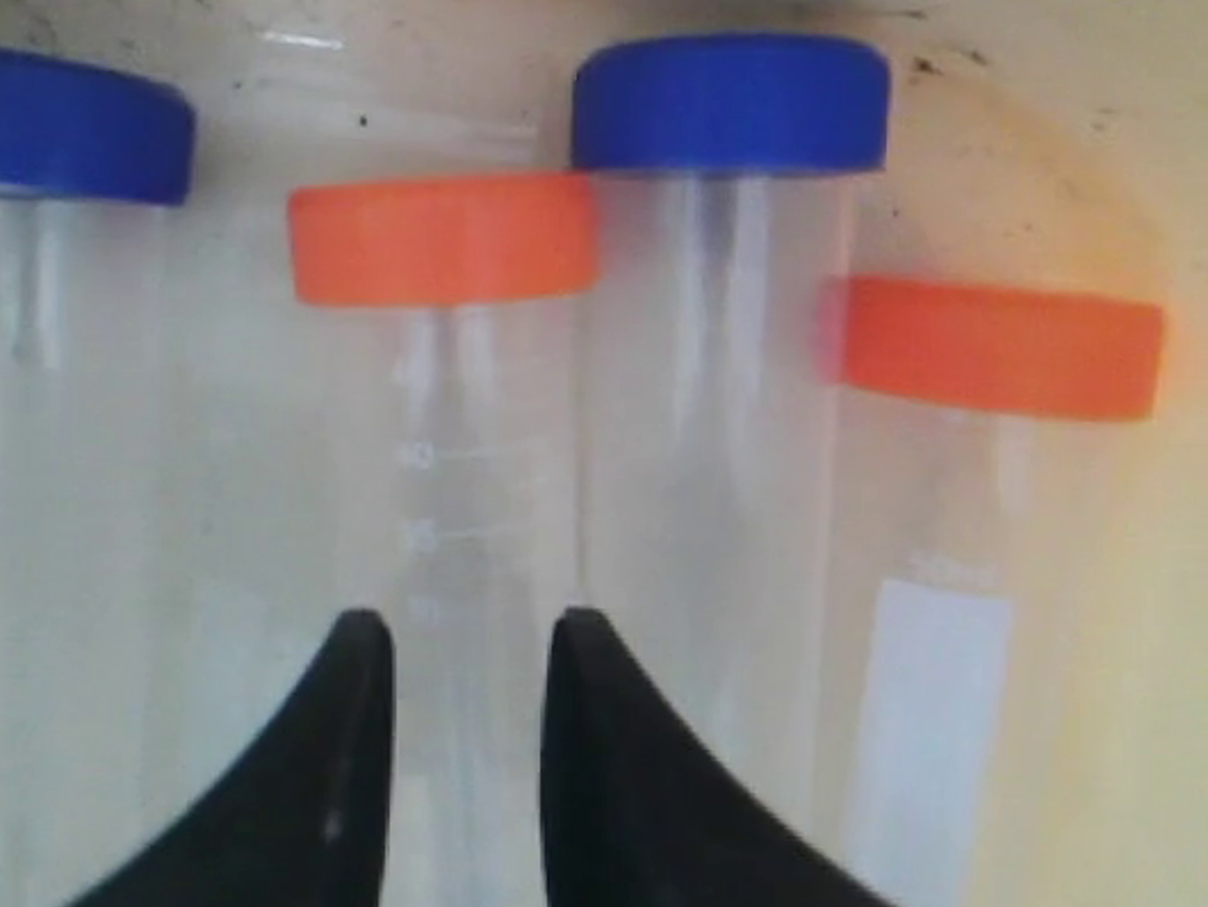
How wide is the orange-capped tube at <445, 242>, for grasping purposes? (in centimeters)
1.3 cm
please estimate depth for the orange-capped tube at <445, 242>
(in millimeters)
116 mm
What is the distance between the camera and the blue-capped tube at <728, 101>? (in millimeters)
111 mm
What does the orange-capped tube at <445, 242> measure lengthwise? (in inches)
1.4 in
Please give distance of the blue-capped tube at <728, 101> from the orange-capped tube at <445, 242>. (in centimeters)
3.1 cm
